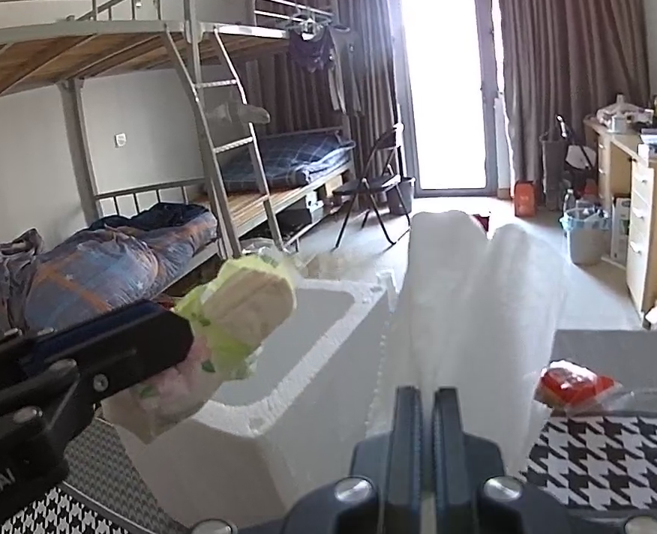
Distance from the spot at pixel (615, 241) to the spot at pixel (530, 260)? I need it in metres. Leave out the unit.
2.54
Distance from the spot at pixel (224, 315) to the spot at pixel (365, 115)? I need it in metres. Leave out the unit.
3.80
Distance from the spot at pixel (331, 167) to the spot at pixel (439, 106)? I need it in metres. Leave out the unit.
1.10
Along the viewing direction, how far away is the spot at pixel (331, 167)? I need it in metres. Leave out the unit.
3.50
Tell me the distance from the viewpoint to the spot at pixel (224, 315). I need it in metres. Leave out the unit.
0.17
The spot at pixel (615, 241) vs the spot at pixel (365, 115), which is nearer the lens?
spot at pixel (615, 241)
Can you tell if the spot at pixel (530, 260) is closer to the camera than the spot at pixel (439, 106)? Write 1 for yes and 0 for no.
1
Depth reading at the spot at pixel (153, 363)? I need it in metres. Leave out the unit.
0.14
